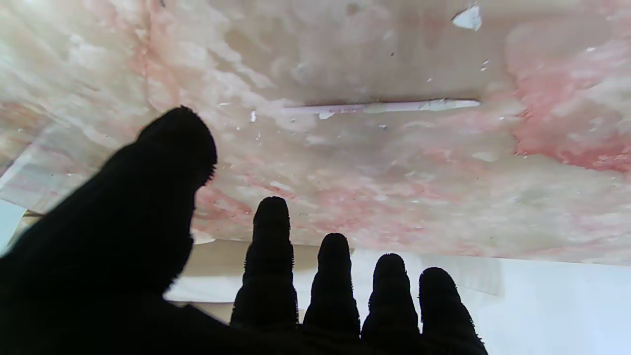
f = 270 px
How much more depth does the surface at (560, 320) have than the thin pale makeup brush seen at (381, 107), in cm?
14.1 cm
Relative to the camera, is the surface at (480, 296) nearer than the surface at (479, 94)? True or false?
false
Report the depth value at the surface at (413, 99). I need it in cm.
19.6 cm
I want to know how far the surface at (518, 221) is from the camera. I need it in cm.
33.4 cm
